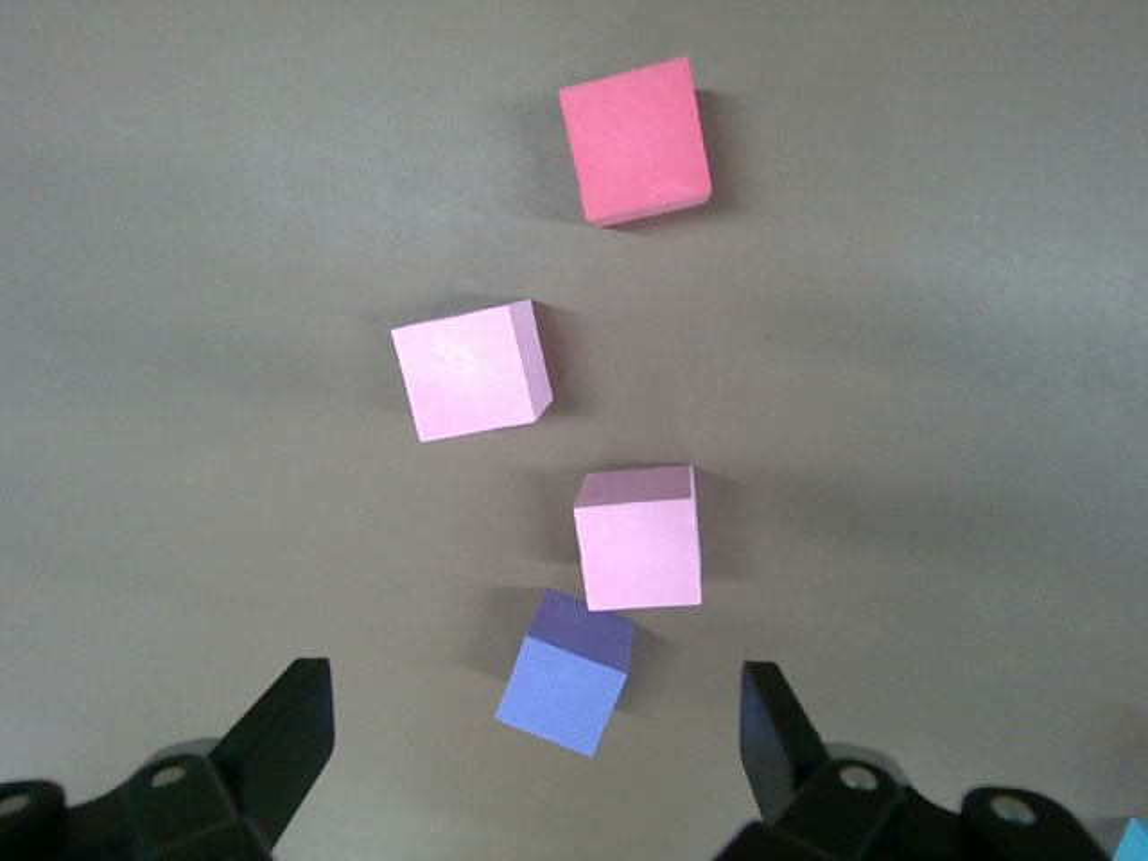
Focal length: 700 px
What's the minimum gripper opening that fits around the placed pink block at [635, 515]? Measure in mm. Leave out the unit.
61
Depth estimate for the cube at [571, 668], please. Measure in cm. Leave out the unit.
38.7
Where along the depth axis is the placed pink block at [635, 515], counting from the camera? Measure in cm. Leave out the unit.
36.0
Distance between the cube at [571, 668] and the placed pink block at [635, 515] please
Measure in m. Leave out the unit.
0.098
